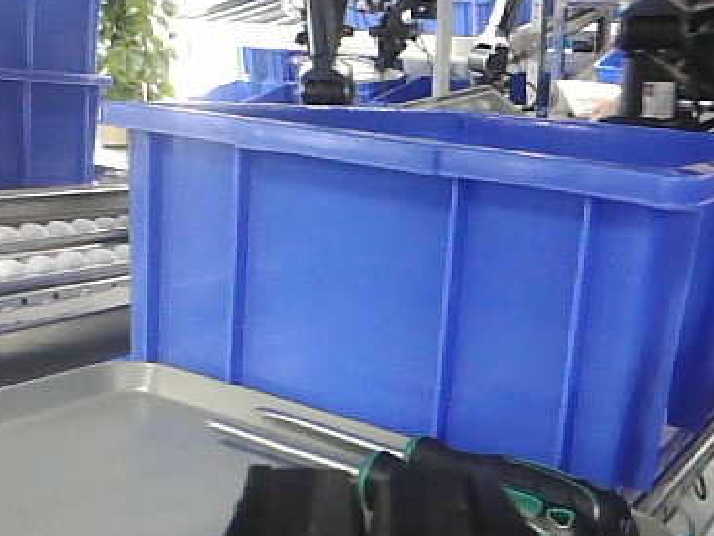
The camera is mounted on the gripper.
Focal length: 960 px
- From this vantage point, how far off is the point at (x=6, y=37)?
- approx. 1084 mm
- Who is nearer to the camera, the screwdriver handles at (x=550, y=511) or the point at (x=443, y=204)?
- the screwdriver handles at (x=550, y=511)
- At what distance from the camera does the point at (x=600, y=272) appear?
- approx. 427 mm
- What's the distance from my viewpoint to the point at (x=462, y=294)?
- approx. 466 mm
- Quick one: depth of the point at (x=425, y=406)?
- approx. 486 mm
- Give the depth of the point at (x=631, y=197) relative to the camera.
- approx. 404 mm
